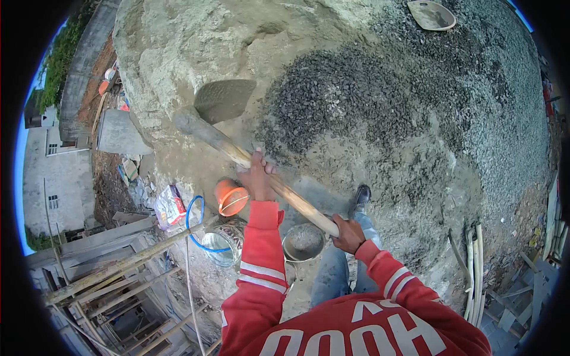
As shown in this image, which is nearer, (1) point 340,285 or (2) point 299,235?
(1) point 340,285

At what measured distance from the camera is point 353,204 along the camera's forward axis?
127.6 cm

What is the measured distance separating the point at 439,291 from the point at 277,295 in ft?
6.587

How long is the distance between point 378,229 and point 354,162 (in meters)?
0.540

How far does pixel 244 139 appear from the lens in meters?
1.439

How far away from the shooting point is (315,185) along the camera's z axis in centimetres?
134.7

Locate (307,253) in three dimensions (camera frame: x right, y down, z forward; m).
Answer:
(0.093, 0.541, 1.266)

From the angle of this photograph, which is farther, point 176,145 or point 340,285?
point 176,145

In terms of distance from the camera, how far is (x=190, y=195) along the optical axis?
172.1 cm

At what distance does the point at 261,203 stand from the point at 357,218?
0.858 metres

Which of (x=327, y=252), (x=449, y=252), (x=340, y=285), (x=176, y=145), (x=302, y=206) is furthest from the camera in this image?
(x=176, y=145)

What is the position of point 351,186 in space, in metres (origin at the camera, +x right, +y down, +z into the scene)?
(0.406, 0.049, 1.276)

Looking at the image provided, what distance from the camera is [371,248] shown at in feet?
1.509

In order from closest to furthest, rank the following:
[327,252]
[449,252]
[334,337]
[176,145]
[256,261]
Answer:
[334,337], [256,261], [327,252], [449,252], [176,145]

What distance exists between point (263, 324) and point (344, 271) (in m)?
0.565

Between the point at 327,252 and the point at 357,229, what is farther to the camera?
the point at 327,252

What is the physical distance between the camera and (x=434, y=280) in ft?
3.779

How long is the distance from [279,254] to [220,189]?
110.0 cm

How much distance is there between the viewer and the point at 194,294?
2.507 m

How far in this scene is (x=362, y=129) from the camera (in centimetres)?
115.1

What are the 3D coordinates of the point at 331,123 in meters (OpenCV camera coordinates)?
(0.228, -0.359, 1.104)

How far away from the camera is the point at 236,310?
279 millimetres

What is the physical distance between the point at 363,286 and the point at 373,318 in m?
0.316
